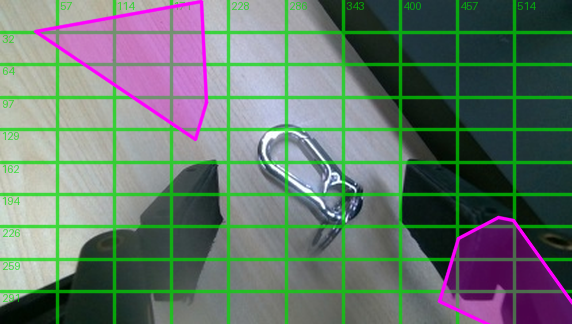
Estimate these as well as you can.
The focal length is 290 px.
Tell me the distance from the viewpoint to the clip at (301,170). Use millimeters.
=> 123 millimetres.
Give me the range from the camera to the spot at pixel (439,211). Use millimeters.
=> 78 millimetres.
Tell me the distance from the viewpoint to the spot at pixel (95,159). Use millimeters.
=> 126 millimetres.
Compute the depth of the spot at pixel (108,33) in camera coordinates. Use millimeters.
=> 140 millimetres.
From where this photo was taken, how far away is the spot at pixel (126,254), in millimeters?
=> 62 millimetres.
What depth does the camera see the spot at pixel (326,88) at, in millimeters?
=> 131 millimetres.
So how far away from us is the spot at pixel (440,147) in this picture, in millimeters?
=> 116 millimetres.
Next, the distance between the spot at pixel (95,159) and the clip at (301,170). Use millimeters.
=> 89 millimetres.
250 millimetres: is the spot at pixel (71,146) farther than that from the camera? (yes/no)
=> No.
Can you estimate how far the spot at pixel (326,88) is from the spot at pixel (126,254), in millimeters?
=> 101 millimetres.
